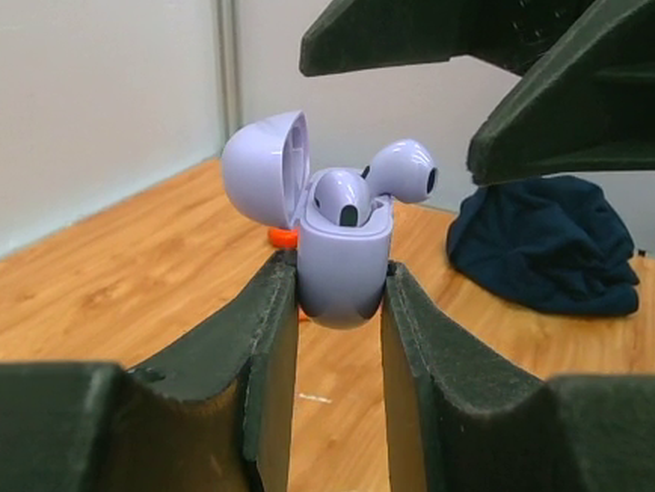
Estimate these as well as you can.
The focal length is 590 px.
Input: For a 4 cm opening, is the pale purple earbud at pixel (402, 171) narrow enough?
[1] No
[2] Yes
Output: 2
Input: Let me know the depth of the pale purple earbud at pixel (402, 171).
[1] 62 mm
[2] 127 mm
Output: 2
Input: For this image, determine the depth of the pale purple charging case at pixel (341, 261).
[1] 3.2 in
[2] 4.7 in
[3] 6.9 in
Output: 2
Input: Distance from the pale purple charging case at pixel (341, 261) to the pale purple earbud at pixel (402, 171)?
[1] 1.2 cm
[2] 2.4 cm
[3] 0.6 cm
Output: 2
